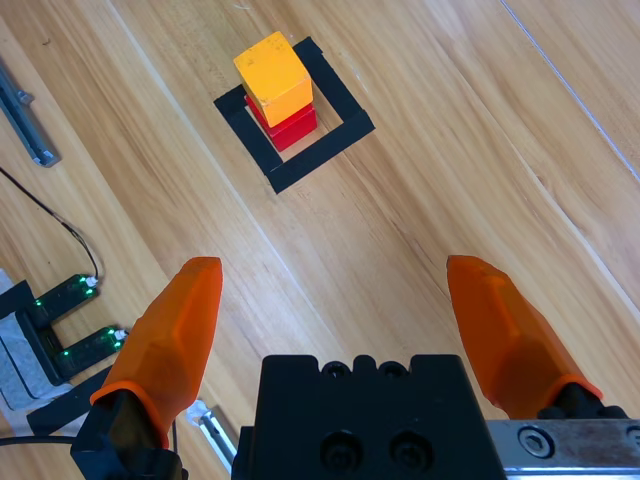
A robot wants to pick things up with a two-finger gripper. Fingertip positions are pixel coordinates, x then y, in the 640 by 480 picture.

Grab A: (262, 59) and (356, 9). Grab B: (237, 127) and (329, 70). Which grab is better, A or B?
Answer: B

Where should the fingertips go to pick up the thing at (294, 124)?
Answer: [[244, 113], [314, 69]]

